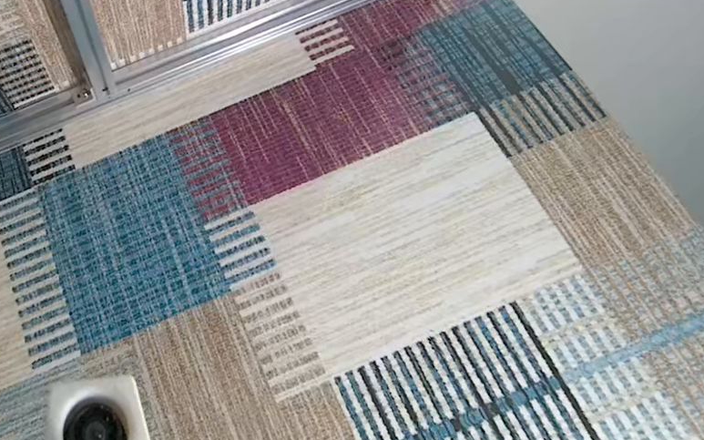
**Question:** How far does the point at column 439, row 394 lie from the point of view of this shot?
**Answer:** The point at column 439, row 394 sits about 0.745 meters away.

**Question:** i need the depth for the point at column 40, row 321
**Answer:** Around 0.682 meters.

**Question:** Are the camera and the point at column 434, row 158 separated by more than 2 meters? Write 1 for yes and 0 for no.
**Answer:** 0

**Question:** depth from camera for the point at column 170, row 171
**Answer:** Maybe 0.765 meters.

